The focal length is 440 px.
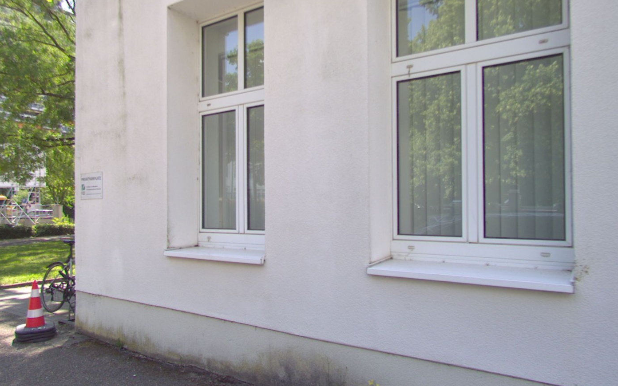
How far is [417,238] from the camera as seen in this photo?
3.23 m

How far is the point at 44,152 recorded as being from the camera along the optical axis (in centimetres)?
2154

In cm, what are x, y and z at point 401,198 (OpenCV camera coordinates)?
(66, 4, 325)

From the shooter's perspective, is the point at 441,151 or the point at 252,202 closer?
the point at 441,151

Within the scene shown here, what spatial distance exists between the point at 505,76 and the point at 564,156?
0.69 meters

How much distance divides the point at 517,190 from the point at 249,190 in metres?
2.49

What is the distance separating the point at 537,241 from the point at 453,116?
1089 millimetres

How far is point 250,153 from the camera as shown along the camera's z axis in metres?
4.69

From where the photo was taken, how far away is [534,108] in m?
3.36

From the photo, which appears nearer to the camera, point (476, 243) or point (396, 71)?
point (476, 243)

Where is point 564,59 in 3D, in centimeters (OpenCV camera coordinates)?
(178, -91, 327)

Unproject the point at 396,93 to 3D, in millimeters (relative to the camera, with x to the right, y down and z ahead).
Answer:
(629, -703, 3297)

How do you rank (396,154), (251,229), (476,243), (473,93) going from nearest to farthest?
(476,243) < (396,154) < (473,93) < (251,229)

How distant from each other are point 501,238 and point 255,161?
220 cm

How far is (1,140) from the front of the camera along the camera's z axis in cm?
1840

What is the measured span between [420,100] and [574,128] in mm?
1062

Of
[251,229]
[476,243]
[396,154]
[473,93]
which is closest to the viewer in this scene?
[476,243]

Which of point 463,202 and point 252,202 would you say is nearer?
point 463,202

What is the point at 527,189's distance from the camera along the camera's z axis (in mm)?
3371

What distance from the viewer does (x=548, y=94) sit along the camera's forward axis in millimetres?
3342

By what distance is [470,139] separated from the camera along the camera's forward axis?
11.7ft

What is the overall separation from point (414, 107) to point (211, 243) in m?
2.24

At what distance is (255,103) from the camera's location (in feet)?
13.1
